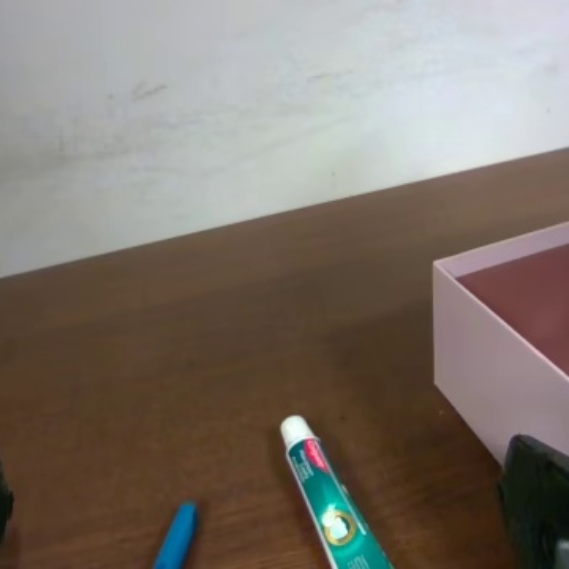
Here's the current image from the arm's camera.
Under 9.4 centimetres from my fingertips to the toothpaste tube at pixel x=334, y=506?
No
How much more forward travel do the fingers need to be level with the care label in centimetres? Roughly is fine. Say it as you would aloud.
Not visible
